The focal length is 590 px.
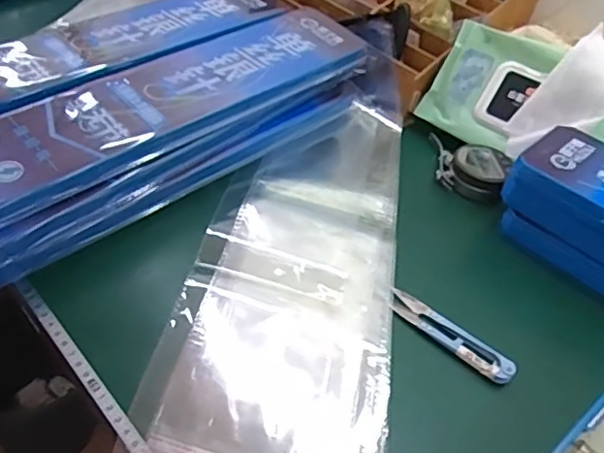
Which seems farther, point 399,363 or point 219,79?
point 219,79

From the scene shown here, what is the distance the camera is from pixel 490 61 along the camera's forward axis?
599 millimetres

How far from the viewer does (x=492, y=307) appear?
0.472 meters

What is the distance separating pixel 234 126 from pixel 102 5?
12.05 inches

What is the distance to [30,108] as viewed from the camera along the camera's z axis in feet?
1.444

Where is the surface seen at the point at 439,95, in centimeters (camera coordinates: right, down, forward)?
(13.5, -13.1, 61.7)

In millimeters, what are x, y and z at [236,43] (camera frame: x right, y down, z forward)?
(-64, -174, 562)

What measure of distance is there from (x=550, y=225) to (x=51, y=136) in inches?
15.77

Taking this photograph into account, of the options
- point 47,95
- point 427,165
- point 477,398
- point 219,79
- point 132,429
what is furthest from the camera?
point 427,165

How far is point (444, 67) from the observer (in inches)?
24.07

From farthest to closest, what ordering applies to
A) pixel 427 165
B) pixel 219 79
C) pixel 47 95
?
1. pixel 427 165
2. pixel 219 79
3. pixel 47 95

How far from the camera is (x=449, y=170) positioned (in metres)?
0.577

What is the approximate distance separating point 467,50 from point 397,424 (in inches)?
14.97

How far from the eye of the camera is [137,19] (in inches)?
22.61

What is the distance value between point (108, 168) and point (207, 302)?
0.415 ft

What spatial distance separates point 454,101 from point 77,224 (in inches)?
15.26

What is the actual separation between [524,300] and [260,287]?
20.6cm

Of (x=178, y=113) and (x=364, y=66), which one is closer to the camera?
(x=178, y=113)

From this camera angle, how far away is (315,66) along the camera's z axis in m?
0.571

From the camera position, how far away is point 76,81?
1.593ft

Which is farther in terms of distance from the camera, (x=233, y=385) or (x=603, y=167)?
(x=603, y=167)

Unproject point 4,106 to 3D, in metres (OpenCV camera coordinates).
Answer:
(-0.239, -0.097, 0.451)

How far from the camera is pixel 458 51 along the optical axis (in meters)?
0.603
